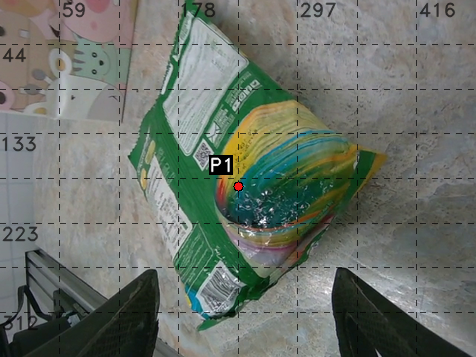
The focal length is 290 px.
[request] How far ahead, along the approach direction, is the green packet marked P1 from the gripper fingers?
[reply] 3.9cm
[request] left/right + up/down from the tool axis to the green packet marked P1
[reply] left: 0.4cm, up: 1.6cm
